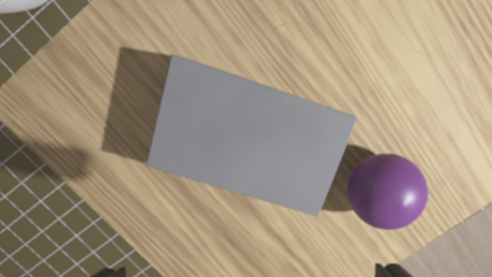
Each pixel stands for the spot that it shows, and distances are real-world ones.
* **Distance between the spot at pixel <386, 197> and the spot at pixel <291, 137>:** 9 cm
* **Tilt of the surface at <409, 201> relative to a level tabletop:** 11 degrees
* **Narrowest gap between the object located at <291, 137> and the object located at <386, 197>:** 2 cm
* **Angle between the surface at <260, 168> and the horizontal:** 0 degrees
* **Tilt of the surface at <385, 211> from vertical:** 67 degrees
